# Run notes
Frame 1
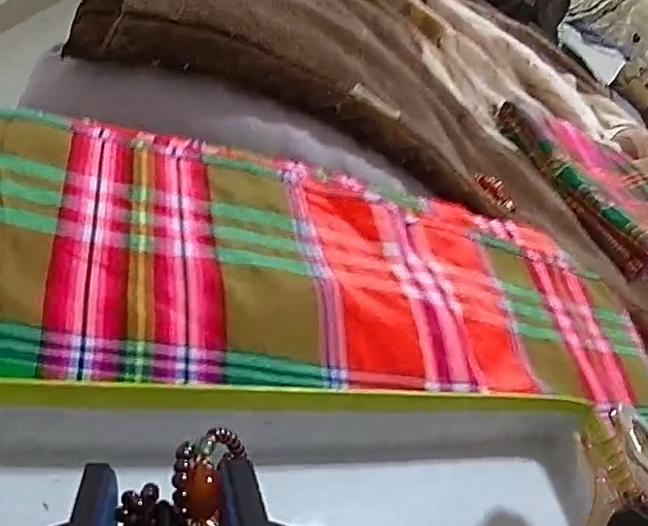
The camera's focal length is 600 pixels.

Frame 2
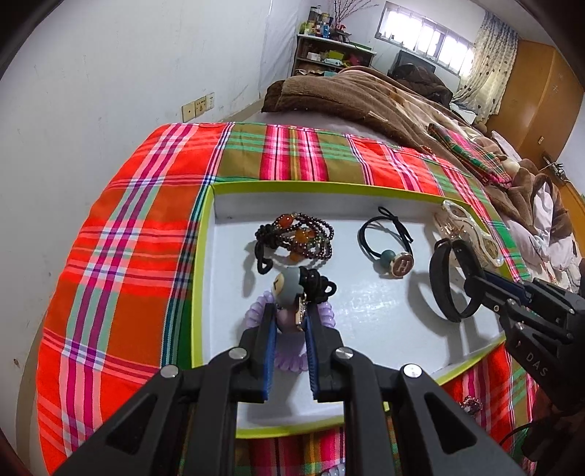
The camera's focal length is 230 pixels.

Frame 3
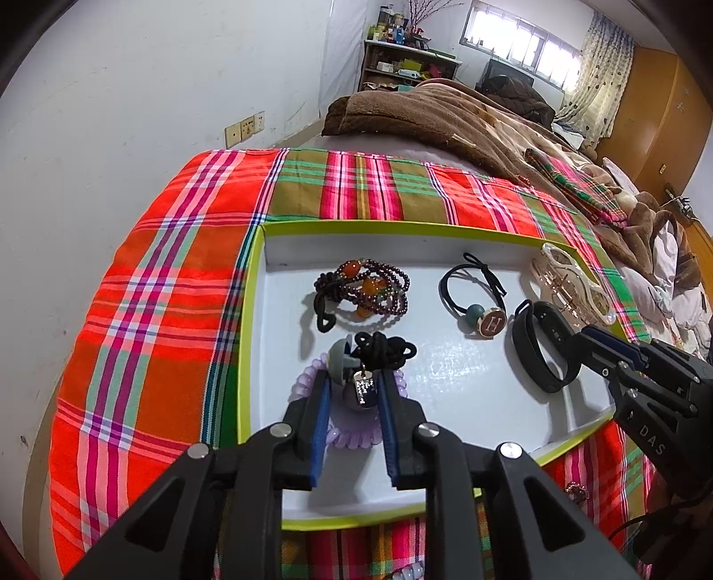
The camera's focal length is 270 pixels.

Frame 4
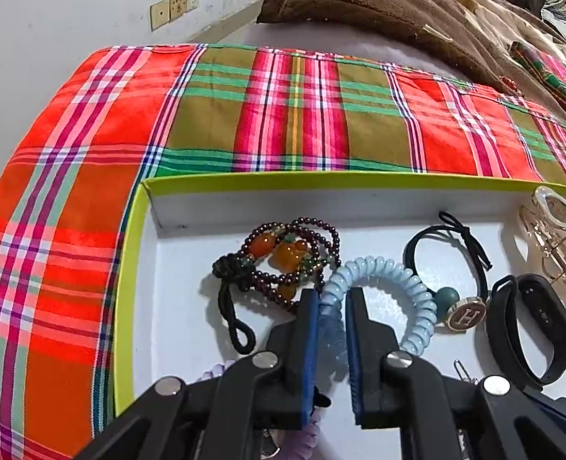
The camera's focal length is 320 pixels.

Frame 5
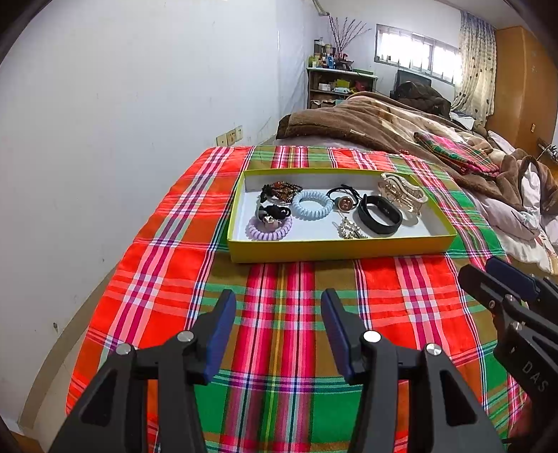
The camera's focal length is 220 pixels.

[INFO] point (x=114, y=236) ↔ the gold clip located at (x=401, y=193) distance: 95.8cm.
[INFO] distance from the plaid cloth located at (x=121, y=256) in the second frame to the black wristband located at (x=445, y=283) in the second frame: 24.3cm.
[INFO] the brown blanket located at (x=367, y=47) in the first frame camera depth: 49.7cm.
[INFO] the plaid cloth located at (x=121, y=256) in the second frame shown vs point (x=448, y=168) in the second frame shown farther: Point (x=448, y=168) in the second frame shown.
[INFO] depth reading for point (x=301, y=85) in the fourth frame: 21.2cm.
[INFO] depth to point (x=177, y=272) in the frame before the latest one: 13.8cm.
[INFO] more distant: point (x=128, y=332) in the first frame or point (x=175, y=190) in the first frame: Point (x=175, y=190) in the first frame.
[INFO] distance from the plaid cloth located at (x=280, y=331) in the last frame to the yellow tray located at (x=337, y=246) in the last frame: 9.8cm.
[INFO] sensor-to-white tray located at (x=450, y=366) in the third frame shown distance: 14.7cm.
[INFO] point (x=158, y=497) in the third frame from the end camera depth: 4.5cm.
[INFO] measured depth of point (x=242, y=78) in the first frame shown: 38.8cm.
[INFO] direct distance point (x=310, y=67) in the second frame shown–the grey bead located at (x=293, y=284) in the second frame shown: 234.0cm.
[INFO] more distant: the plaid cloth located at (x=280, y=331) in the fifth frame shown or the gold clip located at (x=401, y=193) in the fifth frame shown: The gold clip.
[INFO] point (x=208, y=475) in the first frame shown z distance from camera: 11.8cm.
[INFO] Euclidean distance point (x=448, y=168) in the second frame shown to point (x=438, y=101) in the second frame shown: 204.1cm.
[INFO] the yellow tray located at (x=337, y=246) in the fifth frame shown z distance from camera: 21.0cm.
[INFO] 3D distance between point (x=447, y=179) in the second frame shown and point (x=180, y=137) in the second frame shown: 39.7cm.
